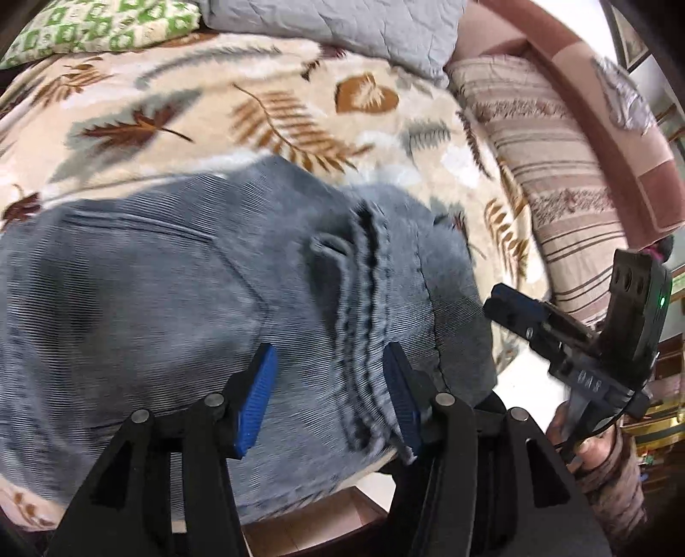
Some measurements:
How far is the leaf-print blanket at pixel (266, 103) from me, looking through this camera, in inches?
9.6 in
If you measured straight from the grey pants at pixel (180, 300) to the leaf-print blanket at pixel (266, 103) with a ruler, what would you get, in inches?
9.5 in
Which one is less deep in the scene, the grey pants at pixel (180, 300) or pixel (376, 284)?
the grey pants at pixel (180, 300)
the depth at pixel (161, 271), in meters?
0.124 m
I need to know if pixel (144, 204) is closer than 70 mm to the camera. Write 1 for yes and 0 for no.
0
